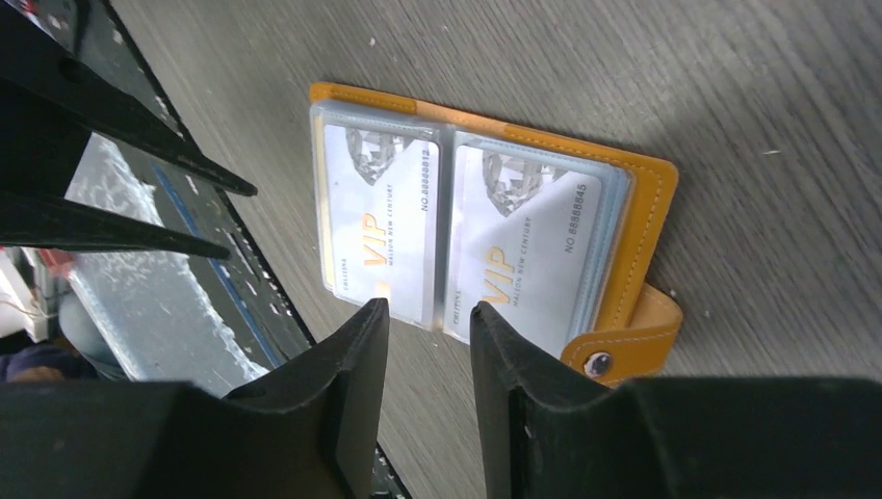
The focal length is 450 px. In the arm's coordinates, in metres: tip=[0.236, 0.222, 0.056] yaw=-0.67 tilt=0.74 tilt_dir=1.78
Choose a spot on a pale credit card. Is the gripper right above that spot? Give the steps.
Pale credit card: pixel (381, 165)
Going straight down, the gripper lands at: (483, 268)
Error right in the picture ~ -0.044 m
Error up in the picture ~ 0.035 m
Picture right, in the arm's axes = (cos(yaw), sin(yaw)) = (cos(-0.67), sin(-0.67)) = (0.784, -0.621)
Picture up, in the arm's axes = (-sin(yaw), cos(yaw)) = (0.621, 0.784)
Move = error right * picture right + error up * picture up = -0.044 * (0.784, -0.621) + 0.035 * (0.621, 0.784) = (-0.013, 0.055) m
New position = tip + move = (0.236, 0.222) + (-0.013, 0.055) = (0.223, 0.277) m
Length of the move = sqrt((-0.013)**2 + 0.055**2) = 0.057 m
Lined up (within 0.02 m)? 0.057 >= 0.02, so no
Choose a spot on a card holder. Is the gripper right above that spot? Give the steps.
Card holder: pixel (617, 352)
Going straight down, the gripper lands at: (483, 268)
Error right in the picture ~ 0.057 m
Error up in the picture ~ -0.006 m
Picture right, in the arm's axes = (cos(yaw), sin(yaw)) = (cos(-0.67), sin(-0.67)) = (0.784, -0.621)
Picture up, in the arm's axes = (-sin(yaw), cos(yaw)) = (0.621, 0.784)
Move = error right * picture right + error up * picture up = 0.057 * (0.784, -0.621) + (-0.006) * (0.621, 0.784) = (0.041, -0.040) m
New position = tip + move = (0.236, 0.222) + (0.041, -0.040) = (0.277, 0.182) m
Length of the move = sqrt(0.041**2 + (-0.040)**2) = 0.057 m
Lined up (within 0.02 m)? 0.057 >= 0.02, so no
